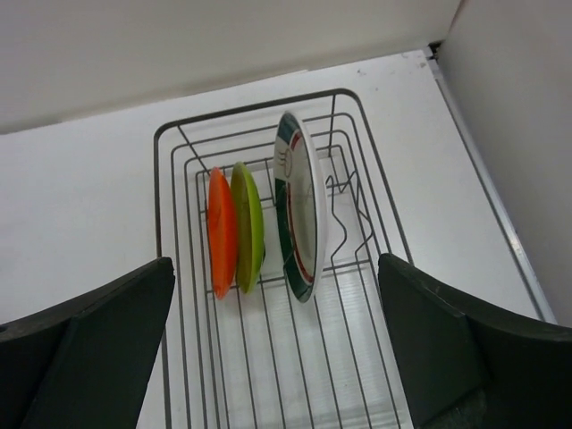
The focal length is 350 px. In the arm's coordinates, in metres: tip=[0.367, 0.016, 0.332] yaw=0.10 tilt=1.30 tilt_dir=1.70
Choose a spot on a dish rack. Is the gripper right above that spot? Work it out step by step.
Dish rack: at (256, 359)
Going straight down, the gripper lands at: (307, 336)
Gap right in the image ~ -0.062 m
Gap up in the image ~ -0.025 m
Image right, in the arm's axes = (cos(yaw), sin(yaw)) = (cos(0.10), sin(0.10)) = (0.995, 0.100)
Image up, in the arm's axes = (-sin(yaw), cos(yaw)) = (-0.100, 0.995)
Move = gap right * image right + gap up * image up = -0.062 * (0.995, 0.100) + (-0.025) * (-0.100, 0.995) = (-0.059, -0.031) m
Target = tip + move = (0.367, 0.016) + (-0.059, -0.031) = (0.308, -0.015) m
Distance to move = sqrt((-0.059)**2 + (-0.031)**2) = 0.067 m
Lined up (within 0.02 m)? 0.067 >= 0.02, so no
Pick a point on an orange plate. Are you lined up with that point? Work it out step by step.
Orange plate: at (223, 237)
Going straight down, the gripper lands at: (307, 336)
Gap right in the image ~ -0.073 m
Gap up in the image ~ 0.079 m
Image right, in the arm's axes = (cos(yaw), sin(yaw)) = (cos(0.10), sin(0.10)) = (0.995, 0.100)
Image up, in the arm's axes = (-sin(yaw), cos(yaw)) = (-0.100, 0.995)
Move = gap right * image right + gap up * image up = -0.073 * (0.995, 0.100) + 0.079 * (-0.100, 0.995) = (-0.081, 0.071) m
Target = tip + move = (0.367, 0.016) + (-0.081, 0.071) = (0.286, 0.087) m
Distance to move = sqrt((-0.081)**2 + 0.071**2) = 0.108 m
Lined up (within 0.02 m)? 0.108 >= 0.02, so no
